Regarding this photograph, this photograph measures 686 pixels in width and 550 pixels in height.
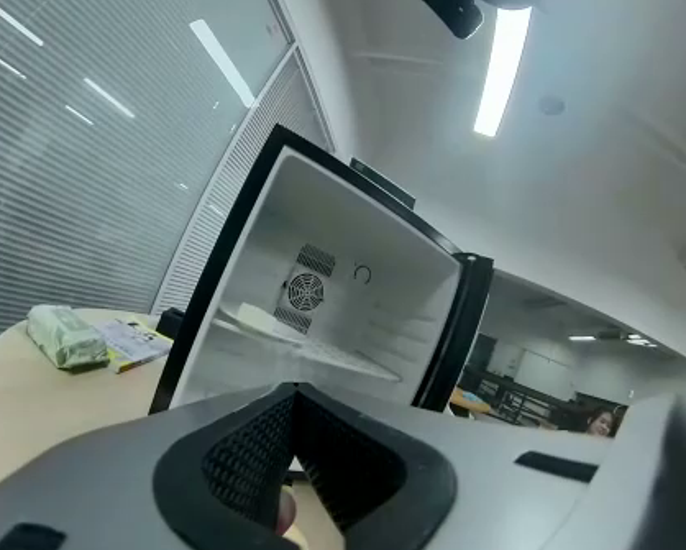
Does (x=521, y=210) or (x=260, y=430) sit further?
(x=521, y=210)

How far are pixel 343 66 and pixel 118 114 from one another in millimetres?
1904

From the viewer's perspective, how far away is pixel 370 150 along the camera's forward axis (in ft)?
9.710

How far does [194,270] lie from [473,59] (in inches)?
100.45

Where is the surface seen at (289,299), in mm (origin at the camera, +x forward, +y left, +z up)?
(503, 109, -52)

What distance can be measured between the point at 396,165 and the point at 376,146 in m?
0.347

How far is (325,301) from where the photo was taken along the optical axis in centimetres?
55.2

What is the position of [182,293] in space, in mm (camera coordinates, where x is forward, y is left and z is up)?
(1039, 765, -97)

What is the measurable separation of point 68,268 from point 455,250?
109.3 cm

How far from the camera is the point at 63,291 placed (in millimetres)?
509

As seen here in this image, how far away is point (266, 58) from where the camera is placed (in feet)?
3.280

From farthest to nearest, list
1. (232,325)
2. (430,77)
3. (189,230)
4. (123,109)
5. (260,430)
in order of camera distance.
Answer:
1. (430,77)
2. (189,230)
3. (123,109)
4. (232,325)
5. (260,430)

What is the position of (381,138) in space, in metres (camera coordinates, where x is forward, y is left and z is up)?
(2.939, -0.538, 1.712)

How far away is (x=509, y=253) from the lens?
260.9 cm

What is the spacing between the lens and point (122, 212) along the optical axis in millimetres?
648

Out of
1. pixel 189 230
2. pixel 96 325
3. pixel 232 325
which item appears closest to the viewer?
pixel 232 325

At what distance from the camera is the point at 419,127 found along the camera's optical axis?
2.530 metres

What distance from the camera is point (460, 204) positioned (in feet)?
9.344

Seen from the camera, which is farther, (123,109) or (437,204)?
(437,204)

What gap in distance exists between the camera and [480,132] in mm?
1873

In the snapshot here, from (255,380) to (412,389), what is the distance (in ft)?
1.013

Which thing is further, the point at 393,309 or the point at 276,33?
the point at 276,33

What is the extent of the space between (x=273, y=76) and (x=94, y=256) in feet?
4.095
